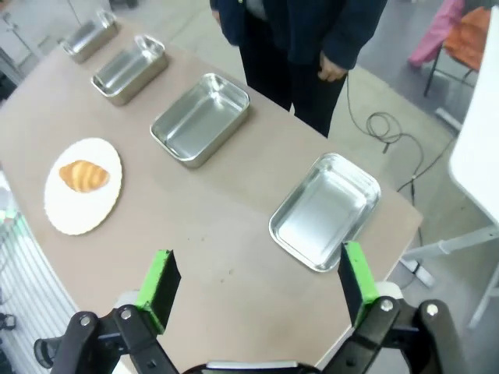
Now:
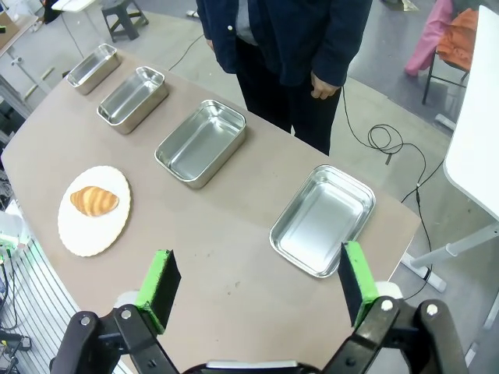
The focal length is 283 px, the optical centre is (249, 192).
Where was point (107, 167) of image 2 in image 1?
[99, 140]
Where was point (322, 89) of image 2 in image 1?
[330, 71]
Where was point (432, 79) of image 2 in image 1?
[435, 73]
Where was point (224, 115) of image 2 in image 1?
[225, 91]
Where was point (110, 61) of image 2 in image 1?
[108, 29]
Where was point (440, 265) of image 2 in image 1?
[430, 260]
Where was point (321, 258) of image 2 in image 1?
[320, 250]
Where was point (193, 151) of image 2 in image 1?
[191, 128]
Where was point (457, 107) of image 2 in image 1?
[458, 104]
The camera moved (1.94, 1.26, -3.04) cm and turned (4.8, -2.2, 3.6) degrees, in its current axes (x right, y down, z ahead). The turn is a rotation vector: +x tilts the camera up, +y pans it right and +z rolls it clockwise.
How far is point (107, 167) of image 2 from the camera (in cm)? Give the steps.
Match in image 1: (99, 140)
Lens distortion: too large to triangulate
Estimated depth ≈ 62.3 cm
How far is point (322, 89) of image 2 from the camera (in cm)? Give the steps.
Match in image 1: (330, 71)
Lens distortion: too large to triangulate
Estimated depth ≈ 66.9 cm
